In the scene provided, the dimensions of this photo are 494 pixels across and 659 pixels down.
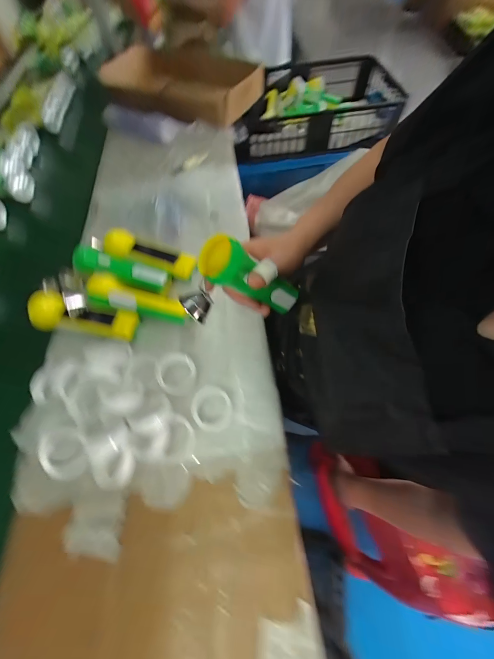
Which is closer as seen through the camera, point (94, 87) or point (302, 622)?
point (302, 622)

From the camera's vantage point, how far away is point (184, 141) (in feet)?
2.149

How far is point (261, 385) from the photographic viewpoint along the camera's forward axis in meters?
0.353

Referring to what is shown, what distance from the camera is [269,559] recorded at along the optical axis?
268 millimetres

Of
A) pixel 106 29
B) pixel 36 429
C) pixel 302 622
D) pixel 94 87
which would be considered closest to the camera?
pixel 302 622

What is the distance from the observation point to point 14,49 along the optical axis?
38.84 inches

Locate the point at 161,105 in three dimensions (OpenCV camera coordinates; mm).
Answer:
(-233, -613, 684)

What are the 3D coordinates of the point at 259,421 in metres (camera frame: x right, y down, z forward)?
(0.016, 0.121, 0.330)

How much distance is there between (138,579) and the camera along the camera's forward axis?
278 mm

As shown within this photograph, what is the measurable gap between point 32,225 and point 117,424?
1.971 feet

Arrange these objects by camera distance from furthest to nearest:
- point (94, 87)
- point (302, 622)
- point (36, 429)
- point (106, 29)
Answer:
point (94, 87) > point (106, 29) > point (36, 429) > point (302, 622)

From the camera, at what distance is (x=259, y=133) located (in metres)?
0.829

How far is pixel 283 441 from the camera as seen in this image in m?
0.323

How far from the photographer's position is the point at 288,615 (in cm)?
24.8

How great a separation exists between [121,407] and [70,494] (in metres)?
0.119

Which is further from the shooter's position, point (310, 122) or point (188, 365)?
point (310, 122)

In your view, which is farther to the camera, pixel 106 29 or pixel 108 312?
pixel 106 29

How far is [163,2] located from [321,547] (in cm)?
211.9

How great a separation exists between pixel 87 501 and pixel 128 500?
5.1cm

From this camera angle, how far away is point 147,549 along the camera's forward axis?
287 millimetres

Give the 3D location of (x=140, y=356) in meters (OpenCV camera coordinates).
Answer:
(-0.157, 0.040, 0.369)

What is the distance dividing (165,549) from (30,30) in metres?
1.729

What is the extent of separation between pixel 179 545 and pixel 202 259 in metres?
0.324
